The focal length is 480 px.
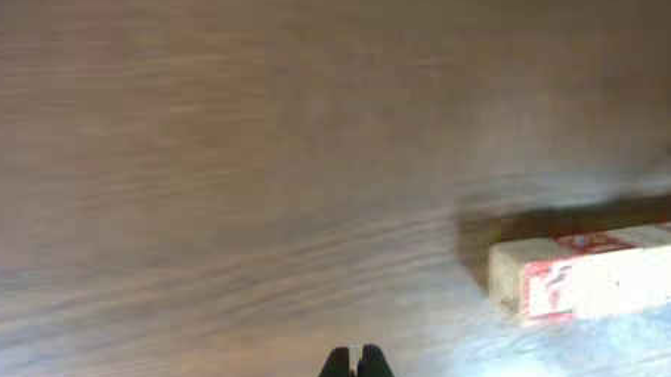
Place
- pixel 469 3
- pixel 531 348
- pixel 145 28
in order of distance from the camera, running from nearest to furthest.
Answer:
1. pixel 145 28
2. pixel 469 3
3. pixel 531 348

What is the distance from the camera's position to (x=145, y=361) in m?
0.208

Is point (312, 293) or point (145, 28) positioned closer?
point (145, 28)

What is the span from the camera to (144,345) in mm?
207

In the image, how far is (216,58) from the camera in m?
0.195

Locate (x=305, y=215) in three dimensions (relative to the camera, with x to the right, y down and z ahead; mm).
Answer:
(-13, 12, 211)

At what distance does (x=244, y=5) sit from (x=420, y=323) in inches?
6.36

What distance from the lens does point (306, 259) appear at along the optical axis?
0.702 feet

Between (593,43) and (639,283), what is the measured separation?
11.4 centimetres

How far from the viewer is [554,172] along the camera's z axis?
0.229 meters

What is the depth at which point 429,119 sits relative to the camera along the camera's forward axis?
0.214 meters

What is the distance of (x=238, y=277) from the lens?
0.210 m

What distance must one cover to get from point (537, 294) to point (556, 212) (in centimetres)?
5.1

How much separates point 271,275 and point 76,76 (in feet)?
0.360

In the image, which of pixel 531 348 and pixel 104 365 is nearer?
pixel 104 365

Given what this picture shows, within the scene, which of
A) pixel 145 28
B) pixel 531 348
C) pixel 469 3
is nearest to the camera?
pixel 145 28

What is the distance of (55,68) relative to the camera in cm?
18.5

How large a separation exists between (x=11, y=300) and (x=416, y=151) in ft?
0.582

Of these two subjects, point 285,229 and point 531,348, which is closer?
point 285,229

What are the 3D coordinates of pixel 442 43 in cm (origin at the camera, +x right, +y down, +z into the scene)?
(4.7, -6.3, 21.0)

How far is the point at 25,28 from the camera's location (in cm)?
18.2

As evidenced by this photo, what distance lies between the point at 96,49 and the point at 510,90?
0.174 m

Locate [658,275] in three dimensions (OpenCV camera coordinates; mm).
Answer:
(151, 41, 213)
